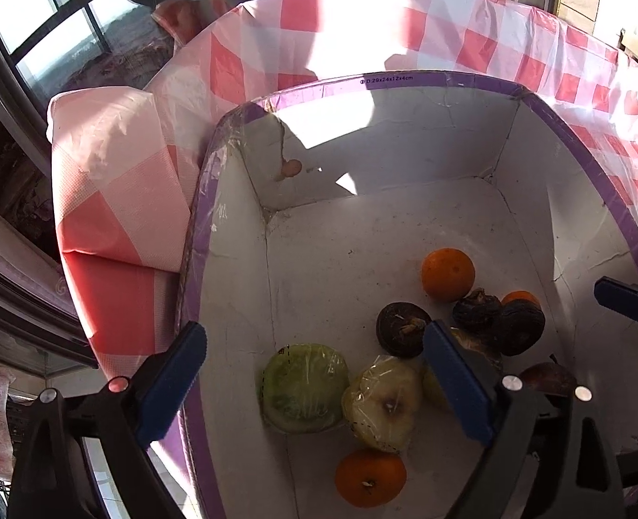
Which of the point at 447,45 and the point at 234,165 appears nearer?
the point at 234,165

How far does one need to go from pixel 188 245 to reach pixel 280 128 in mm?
116

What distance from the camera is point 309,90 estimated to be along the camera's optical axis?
17.1 centimetres

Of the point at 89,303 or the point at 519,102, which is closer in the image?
the point at 89,303

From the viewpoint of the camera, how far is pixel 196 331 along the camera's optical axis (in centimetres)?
9.7

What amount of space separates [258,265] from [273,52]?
22.3 centimetres

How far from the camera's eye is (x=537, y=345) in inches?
7.13

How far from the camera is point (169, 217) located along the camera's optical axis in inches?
4.42

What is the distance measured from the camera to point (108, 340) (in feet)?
0.252

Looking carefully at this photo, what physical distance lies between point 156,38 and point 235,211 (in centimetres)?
170.5

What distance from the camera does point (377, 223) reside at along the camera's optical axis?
250 mm

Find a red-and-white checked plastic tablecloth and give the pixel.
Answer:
[565,61]

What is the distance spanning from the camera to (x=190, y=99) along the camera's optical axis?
136mm

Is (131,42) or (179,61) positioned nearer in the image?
(179,61)

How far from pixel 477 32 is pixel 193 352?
0.431 meters

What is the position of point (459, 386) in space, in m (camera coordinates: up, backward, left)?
(-0.042, -0.079, -0.046)

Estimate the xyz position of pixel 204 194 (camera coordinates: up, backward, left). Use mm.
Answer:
(33, -138, 59)

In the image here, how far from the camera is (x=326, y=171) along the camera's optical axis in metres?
0.239
